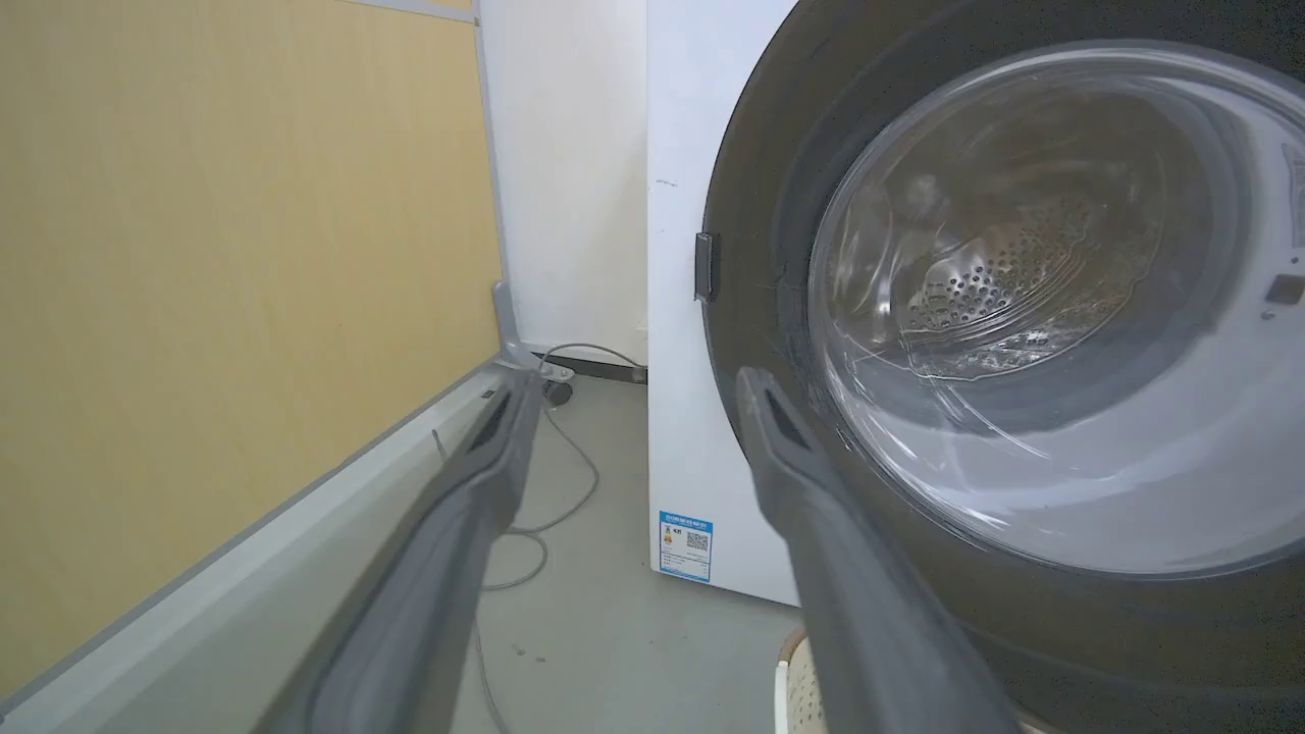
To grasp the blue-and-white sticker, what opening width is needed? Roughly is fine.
7 cm
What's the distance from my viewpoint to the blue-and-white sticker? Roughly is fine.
63 cm
